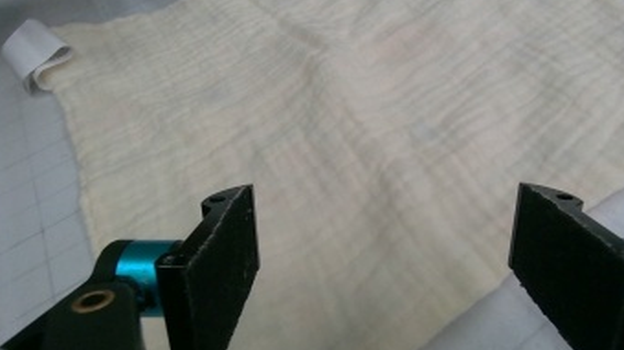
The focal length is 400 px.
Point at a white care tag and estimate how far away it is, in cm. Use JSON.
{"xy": [35, 52], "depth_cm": 25.6}
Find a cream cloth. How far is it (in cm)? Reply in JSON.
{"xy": [384, 94], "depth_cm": 19.9}
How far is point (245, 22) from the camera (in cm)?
26.0
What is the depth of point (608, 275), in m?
0.070
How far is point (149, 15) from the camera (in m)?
0.287
